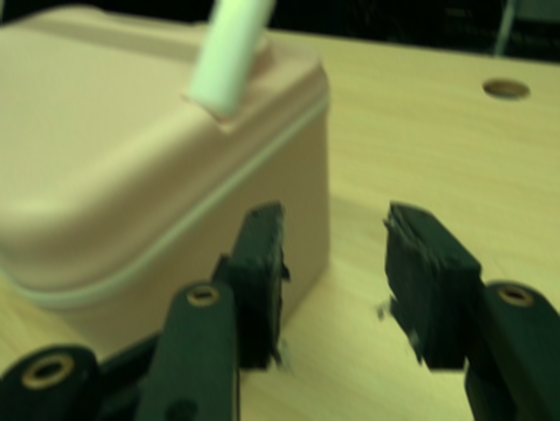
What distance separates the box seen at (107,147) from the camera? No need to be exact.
0.13 m
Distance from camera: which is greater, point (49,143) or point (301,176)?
point (301,176)
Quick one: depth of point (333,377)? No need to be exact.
0.21 m
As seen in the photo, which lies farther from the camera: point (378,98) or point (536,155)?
point (378,98)
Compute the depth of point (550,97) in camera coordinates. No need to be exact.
0.39 m
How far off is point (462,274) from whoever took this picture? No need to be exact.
0.07 m
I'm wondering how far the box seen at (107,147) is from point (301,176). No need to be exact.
0.09 m
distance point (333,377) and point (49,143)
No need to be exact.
0.18 m
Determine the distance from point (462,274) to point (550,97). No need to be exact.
0.43 m
